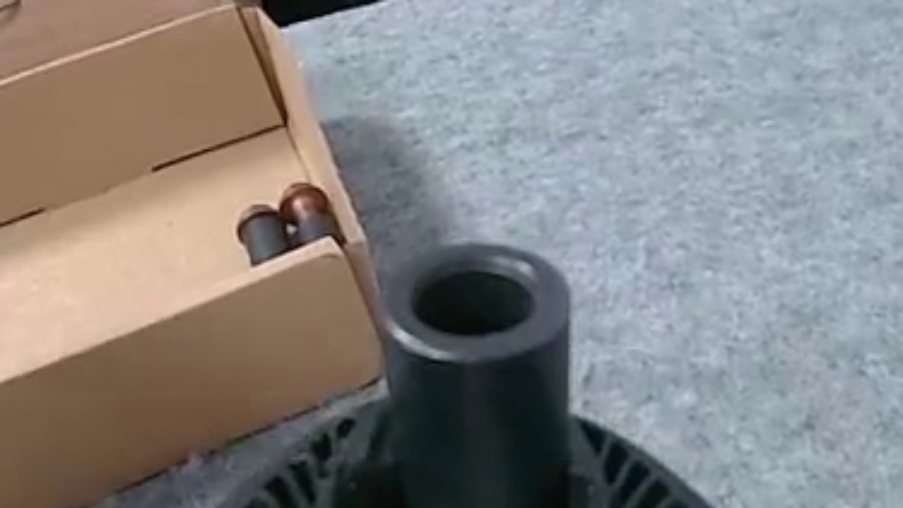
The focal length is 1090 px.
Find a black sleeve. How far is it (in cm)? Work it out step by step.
Position in the image: (473, 381)
Edges: (392, 424), (570, 420)
Apparent span = √((570 − 392)² + (424 − 420)²) = 178 px
Real span ≈ 1.9 cm
Depth = focal length × real span ÷ apparent span = 1090 × 1.9 ÷ 178 = 11.6 cm
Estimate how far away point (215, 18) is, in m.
0.47
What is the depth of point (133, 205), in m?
0.50
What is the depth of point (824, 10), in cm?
48.1
